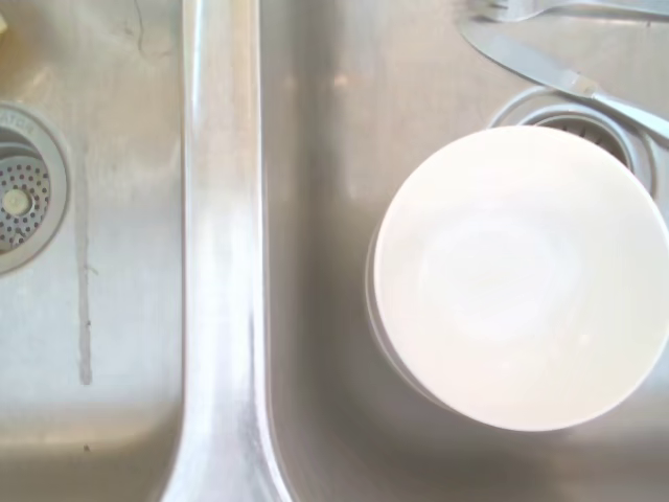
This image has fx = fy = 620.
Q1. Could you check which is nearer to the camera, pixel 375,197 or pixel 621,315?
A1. Pixel 621,315.

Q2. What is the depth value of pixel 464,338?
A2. About 11.9 inches.

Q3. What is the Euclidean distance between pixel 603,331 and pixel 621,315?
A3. About 0.4 inches.

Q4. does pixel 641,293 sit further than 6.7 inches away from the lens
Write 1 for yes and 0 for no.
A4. 1

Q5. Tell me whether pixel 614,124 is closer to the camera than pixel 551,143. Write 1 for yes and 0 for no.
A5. 0

